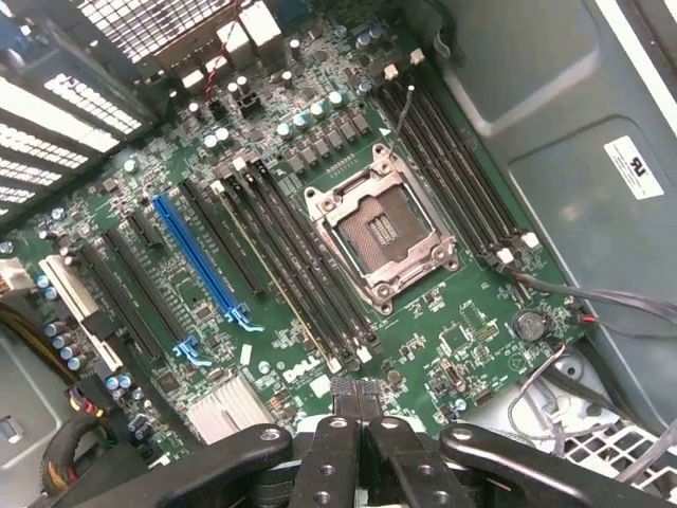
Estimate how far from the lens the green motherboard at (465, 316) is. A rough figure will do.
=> about 29 centimetres
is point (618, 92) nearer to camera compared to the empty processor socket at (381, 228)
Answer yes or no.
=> yes
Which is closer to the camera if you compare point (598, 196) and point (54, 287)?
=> point (598, 196)
